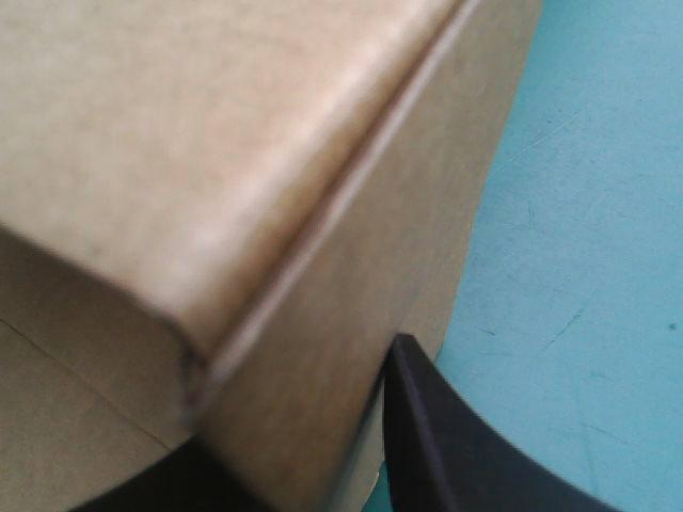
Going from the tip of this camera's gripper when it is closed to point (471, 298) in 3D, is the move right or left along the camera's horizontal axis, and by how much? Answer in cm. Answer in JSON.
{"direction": "right", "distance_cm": 5.6}

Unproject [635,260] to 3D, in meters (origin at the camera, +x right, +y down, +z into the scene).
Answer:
(0.128, 0.013, 0.231)

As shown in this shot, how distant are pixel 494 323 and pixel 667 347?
0.066 metres

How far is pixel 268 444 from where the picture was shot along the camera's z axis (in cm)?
6.2

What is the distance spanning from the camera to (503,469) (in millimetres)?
69

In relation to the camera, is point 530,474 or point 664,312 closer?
point 530,474

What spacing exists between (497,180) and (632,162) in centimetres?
6.2

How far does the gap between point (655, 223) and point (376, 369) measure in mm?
191

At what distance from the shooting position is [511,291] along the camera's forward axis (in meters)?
0.232

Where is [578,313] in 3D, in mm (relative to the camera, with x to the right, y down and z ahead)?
(100, 34, 223)

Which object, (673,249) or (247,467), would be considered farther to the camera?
(673,249)

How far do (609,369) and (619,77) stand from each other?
0.507 feet

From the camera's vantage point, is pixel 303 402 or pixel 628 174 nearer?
pixel 303 402

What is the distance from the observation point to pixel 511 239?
0.243 metres

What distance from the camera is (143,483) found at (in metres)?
0.064

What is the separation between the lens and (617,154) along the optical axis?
0.840ft

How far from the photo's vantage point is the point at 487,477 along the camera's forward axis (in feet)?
0.221

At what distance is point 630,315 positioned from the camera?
0.220 m

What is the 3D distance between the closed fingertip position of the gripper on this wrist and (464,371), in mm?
112

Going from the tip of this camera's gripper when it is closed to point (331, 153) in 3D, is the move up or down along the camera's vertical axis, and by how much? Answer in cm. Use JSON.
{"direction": "up", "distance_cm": 4.0}

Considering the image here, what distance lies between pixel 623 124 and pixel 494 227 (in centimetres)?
8.7

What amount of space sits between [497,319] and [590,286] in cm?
4.2

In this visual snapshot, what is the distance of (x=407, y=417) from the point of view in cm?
8.8

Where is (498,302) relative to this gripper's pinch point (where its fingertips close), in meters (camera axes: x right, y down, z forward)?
(0.068, -0.001, 0.108)

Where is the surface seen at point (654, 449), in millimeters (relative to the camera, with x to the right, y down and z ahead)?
(115, 80, 195)
